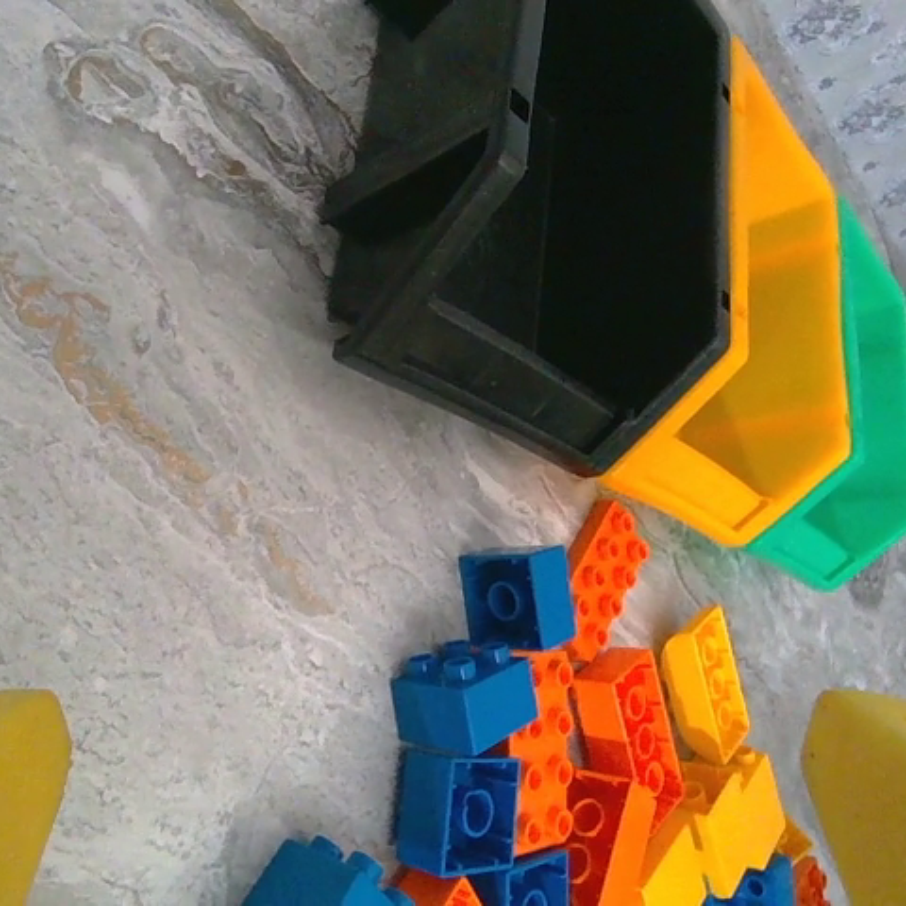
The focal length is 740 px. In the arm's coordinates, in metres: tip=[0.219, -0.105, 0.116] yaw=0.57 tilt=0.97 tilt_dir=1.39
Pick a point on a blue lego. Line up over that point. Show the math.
Blue lego: at (463, 699)
Where the gripper would land: (100, 675)
Gap right in the image ≈ 0.090 m
Gap up in the image ≈ -0.010 m
Image right, in the arm's axes = (cos(yaw), sin(yaw)) = (cos(0.57), sin(0.57)) = (0.842, 0.540)
Image up, in the arm's axes = (-sin(yaw), cos(yaw)) = (-0.540, 0.842)
Move = gap right * image right + gap up * image up = 0.090 * (0.842, 0.540) + (-0.010) * (-0.540, 0.842) = (0.081, 0.040) m
Goal = tip + move = (0.219, -0.105) + (0.081, 0.040) = (0.300, -0.065) m
Distance to move = sqrt(0.081^2 + 0.040^2) = 0.090 m
Lined up already (within 0.02 m)? 0.090 >= 0.02, so no
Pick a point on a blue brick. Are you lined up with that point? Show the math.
Blue brick: at (455, 801)
Where the gripper would land: (100, 675)
Gap right in the image ≈ 0.099 m
Gap up in the image ≈ -0.041 m
Image right, in the arm's axes = (cos(yaw), sin(yaw)) = (cos(0.57), sin(0.57)) = (0.842, 0.540)
Image up, in the arm's axes = (-sin(yaw), cos(yaw)) = (-0.540, 0.842)
Move = gap right * image right + gap up * image up = 0.099 * (0.842, 0.540) + (-0.041) * (-0.540, 0.842) = (0.105, 0.019) m
Goal = tip + move = (0.219, -0.105) + (0.105, 0.019) = (0.324, -0.086) m
Distance to move = sqrt(0.105^2 + 0.019^2) = 0.107 m
Lined up (within 0.02 m)? 0.107 >= 0.02, so no
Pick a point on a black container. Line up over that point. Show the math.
Black container: at (531, 212)
Where the gripper would land: (100, 675)
Gap right in the image ≈ 0.162 m
Gap up in the image ≈ 0.179 m
Image right, in the arm's axes = (cos(yaw), sin(yaw)) = (cos(0.57), sin(0.57)) = (0.842, 0.540)
Image up, in the arm's axes = (-sin(yaw), cos(yaw)) = (-0.540, 0.842)
Move = gap right * image right + gap up * image up = 0.162 * (0.842, 0.540) + 0.179 * (-0.540, 0.842) = (0.040, 0.238) m
Goal = tip + move = (0.219, -0.105) + (0.040, 0.238) = (0.259, 0.133) m
Distance to move = sqrt(0.040^2 + 0.238^2) = 0.241 m
Lined up already (within 0.02 m)? 0.241 >= 0.02, so no
